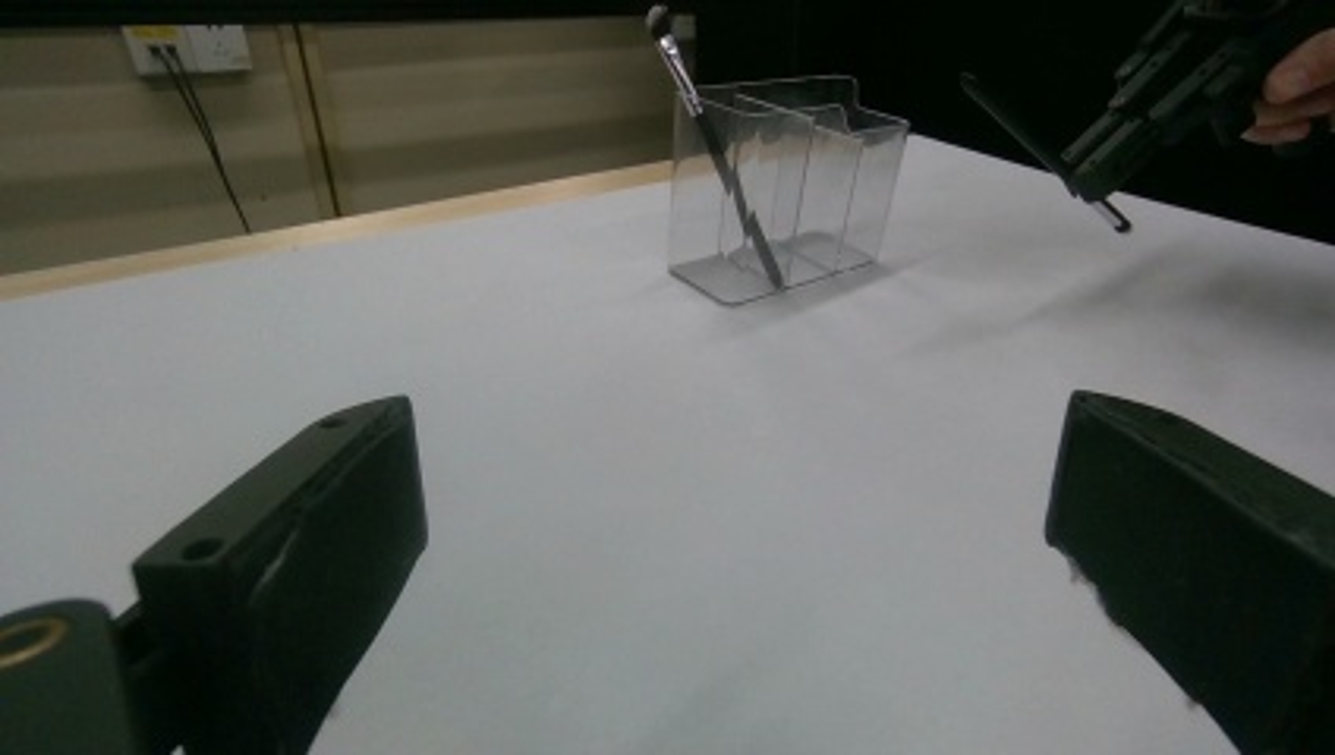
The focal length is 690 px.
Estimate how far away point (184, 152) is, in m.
1.196
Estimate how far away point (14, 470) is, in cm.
23.8
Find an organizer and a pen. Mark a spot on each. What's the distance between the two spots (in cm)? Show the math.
Organizer: pixel (813, 149), depth ~ 34.4 cm
Pen: pixel (757, 231), depth ~ 35.1 cm
Offset in the image plane ~ 4.8 cm
Depth offset = 35.1 - 34.4 = 0.7 cm
Distance = sqrt(offset in the image plane**2 + depth offset**2) = sqrt(4.8**2 + 0.7**2) = 4.9 cm
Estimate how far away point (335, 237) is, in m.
0.469
